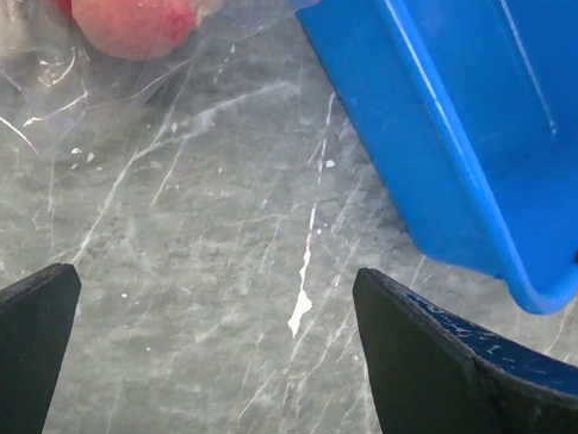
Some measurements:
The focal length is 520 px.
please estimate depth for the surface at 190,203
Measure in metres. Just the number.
0.390
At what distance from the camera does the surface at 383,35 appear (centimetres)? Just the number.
35.7
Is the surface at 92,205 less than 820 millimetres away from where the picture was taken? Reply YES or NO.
YES
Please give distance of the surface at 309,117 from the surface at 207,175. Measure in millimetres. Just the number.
108
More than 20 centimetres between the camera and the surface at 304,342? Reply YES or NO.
YES
